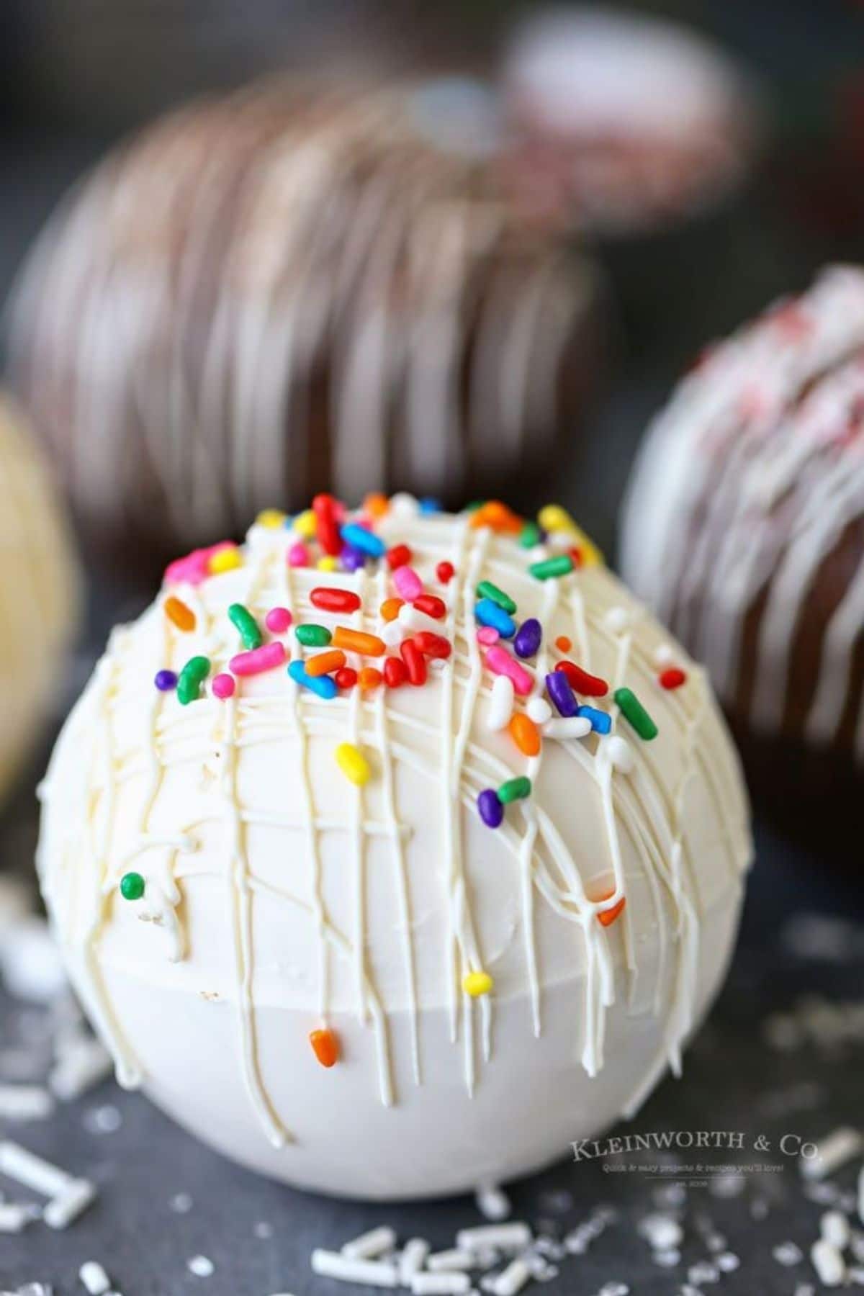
Q: Is the width of the round chocolate sphere at pixel 397,848 above 20 cm? Write 1 for yes and 0 for no.
A: 0
